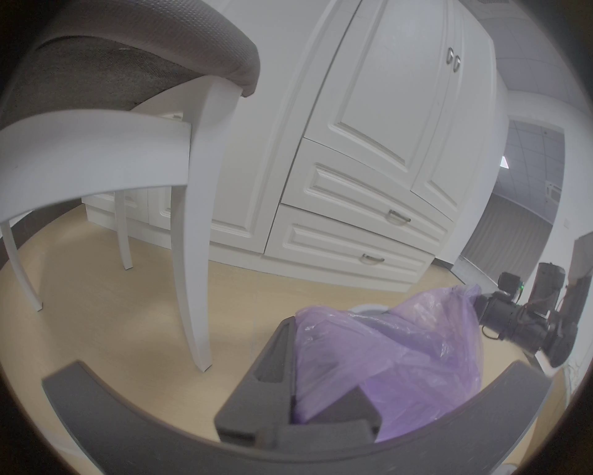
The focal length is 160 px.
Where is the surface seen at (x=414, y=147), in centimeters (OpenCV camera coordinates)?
(37.6, -29.0, 39.3)

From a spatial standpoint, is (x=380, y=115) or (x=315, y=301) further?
(x=315, y=301)

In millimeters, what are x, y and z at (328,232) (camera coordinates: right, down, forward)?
(101, -18, 504)

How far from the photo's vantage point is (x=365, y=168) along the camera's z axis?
1.348 feet

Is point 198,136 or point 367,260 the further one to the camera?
point 367,260

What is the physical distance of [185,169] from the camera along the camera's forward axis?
0.080m

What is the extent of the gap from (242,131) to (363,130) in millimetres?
316

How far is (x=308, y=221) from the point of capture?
477 mm

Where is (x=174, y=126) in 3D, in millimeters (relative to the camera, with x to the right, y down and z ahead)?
(-64, -59, 60)

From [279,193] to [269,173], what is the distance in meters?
0.060

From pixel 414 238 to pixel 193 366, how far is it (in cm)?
79.4

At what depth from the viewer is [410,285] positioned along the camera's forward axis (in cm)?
73.2

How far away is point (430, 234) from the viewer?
56.0 centimetres

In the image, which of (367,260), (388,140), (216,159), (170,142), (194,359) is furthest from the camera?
(367,260)

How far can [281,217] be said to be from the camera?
0.460m

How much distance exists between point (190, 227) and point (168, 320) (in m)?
0.342

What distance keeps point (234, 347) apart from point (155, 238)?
44.4 centimetres

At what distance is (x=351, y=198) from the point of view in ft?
1.481

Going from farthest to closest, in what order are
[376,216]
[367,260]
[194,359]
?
[367,260], [376,216], [194,359]

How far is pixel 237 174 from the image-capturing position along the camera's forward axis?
386 millimetres

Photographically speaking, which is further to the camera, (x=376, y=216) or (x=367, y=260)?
(x=367, y=260)

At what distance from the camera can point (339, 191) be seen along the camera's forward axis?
0.438 metres

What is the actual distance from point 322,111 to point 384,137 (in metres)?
0.192
